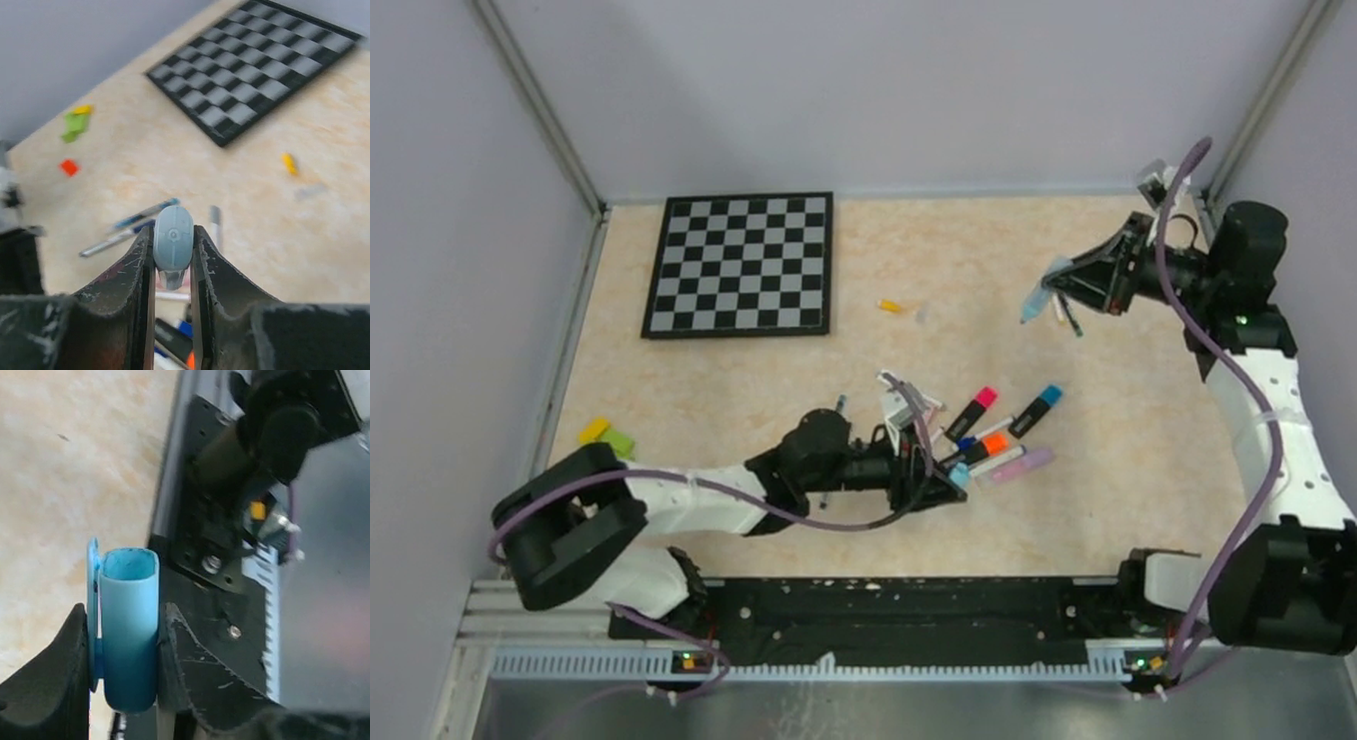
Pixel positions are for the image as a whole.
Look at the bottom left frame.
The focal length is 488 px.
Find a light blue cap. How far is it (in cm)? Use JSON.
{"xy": [129, 596], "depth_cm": 11.2}
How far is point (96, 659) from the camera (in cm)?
12.4
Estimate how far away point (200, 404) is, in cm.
46.3
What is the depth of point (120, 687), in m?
0.12
